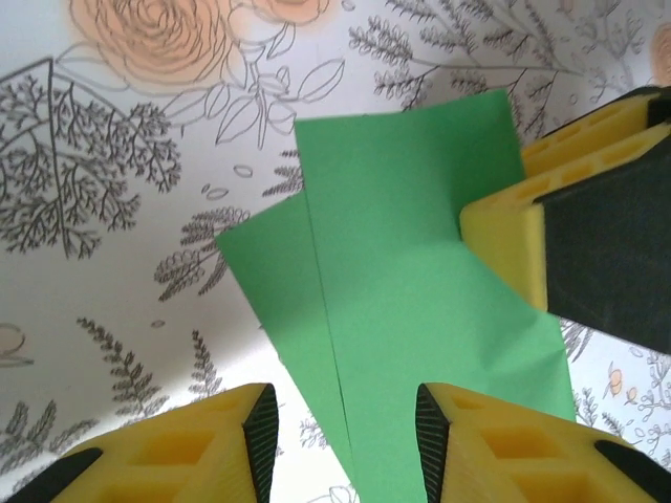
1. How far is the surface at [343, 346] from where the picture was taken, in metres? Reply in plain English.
The camera is separated from the surface at [343, 346] by 0.138 metres.
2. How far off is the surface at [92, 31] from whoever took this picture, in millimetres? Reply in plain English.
The distance between the lens and the surface at [92, 31] is 101 millimetres.
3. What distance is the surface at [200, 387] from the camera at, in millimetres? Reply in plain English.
From the viewpoint of this photo, the surface at [200, 387] is 117 millimetres away.
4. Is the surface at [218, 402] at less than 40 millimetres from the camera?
no
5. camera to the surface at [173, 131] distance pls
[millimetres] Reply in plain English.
The surface at [173, 131] sits 111 millimetres from the camera.
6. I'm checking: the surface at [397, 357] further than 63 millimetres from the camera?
yes
